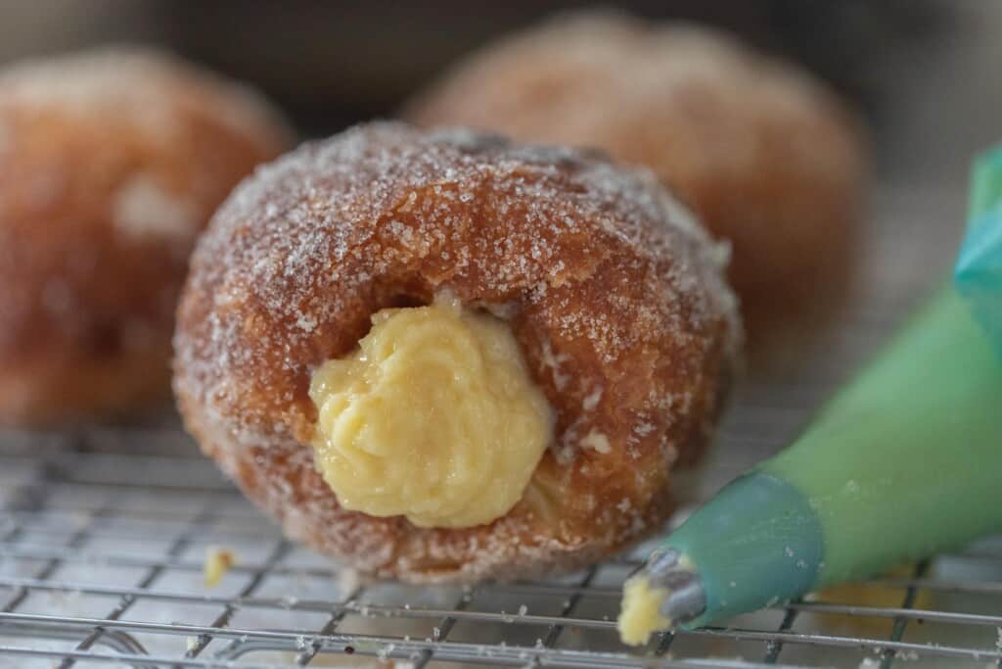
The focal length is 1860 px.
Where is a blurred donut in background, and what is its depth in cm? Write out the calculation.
Position in the image: (692, 144)
Endpoints: (491, 44), (856, 233)
Apparent size = √((856 − 491)² + (233 − 44)²) = 411 px
Real size ≈ 7.9 cm
Distance = focal length × real size / apparent size = 1860 × 7.9 / 411 = 35.8 cm
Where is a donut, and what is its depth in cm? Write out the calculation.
Position in the image: (455, 352)
Endpoints: (174, 336), (732, 368)
Apparent size = √((732 − 174)² + (368 − 336)²) = 559 px
Real size ≈ 7.5 cm
Distance = focal length × real size / apparent size = 1860 × 7.5 / 559 = 25.0 cm
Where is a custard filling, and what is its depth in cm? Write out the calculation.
Position in the image: (430, 418)
Endpoints: (316, 430), (548, 406)
Apparent size = √((548 − 316)² + (430 − 406)²) = 233 px
Real size ≈ 3.1 cm
Distance = focal length × real size / apparent size = 1860 × 3.1 / 233 = 24.7 cm
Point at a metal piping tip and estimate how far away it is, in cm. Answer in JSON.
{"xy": [676, 586], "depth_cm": 23.9}
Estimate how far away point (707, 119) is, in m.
0.350
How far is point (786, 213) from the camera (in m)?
0.349
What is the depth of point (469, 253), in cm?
24.8
